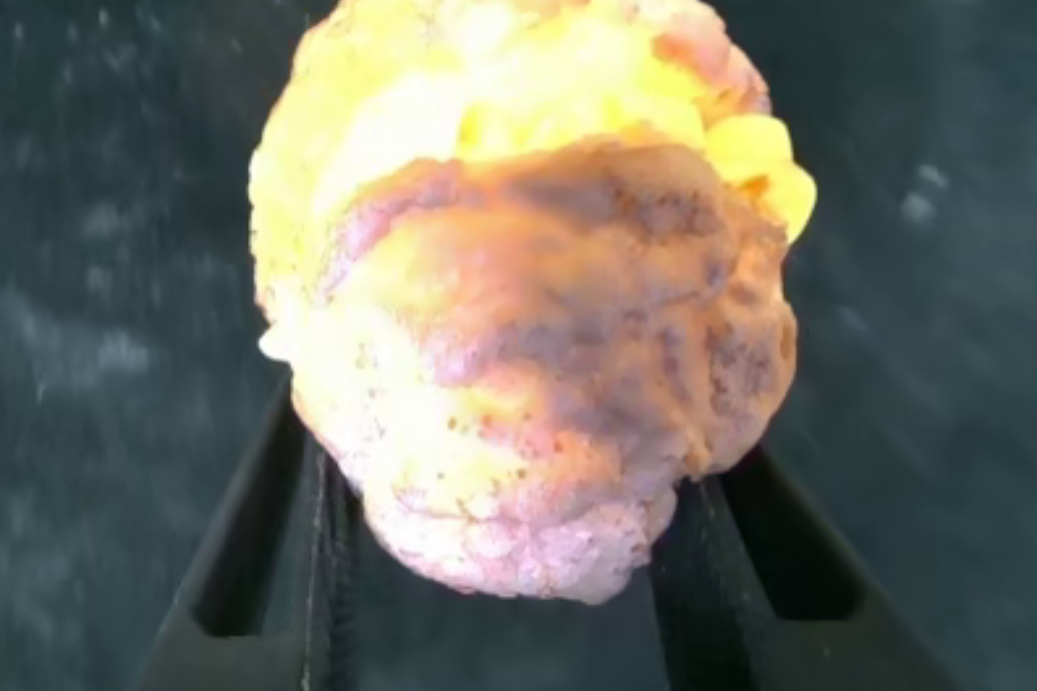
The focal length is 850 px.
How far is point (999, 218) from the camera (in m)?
0.16
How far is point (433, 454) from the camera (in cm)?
7.5
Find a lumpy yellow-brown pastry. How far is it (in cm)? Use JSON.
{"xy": [530, 187], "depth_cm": 7.1}
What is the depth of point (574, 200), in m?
0.07
